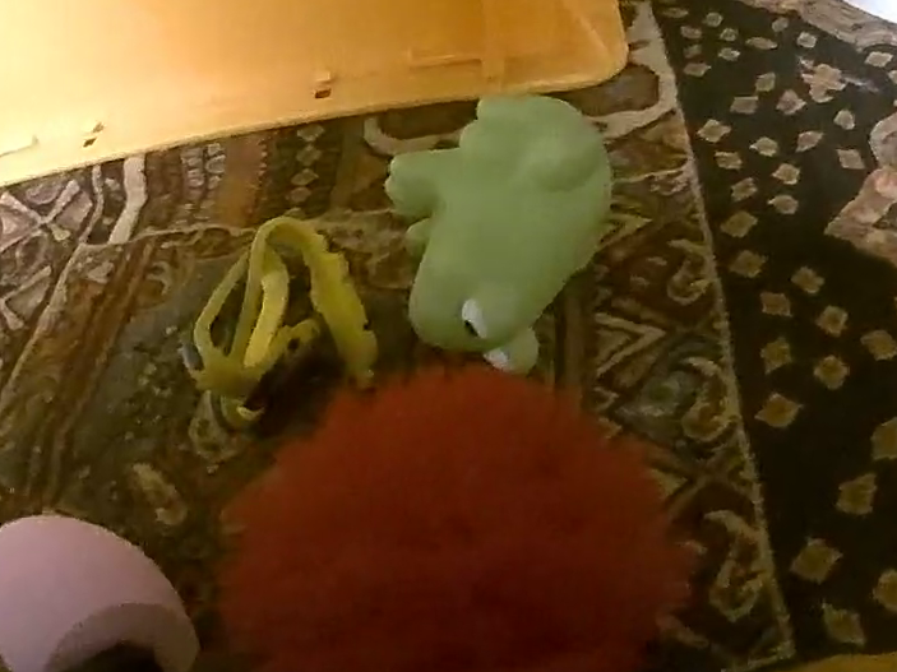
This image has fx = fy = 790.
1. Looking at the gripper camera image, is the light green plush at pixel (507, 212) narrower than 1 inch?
Nope
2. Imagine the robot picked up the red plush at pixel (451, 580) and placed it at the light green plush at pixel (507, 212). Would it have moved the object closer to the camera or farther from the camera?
farther
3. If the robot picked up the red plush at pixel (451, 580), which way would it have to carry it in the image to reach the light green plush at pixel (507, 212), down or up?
up
